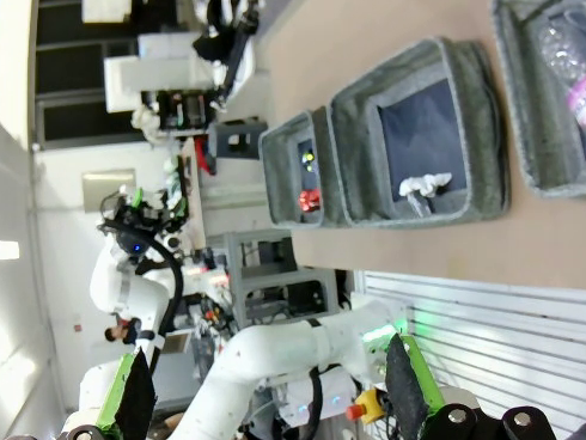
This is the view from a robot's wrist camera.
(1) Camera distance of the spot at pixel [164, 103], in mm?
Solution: About 4648 millimeters.
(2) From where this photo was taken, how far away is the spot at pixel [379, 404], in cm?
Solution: Maybe 102.4 centimeters.
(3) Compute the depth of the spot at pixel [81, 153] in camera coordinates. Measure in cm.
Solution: Looks like 533.5 centimeters.
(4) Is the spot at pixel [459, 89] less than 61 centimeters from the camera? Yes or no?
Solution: Yes.
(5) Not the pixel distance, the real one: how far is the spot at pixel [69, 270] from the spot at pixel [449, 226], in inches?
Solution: Straight line: 225.9 inches.
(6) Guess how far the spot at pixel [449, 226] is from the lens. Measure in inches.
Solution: 23.7 inches or so.
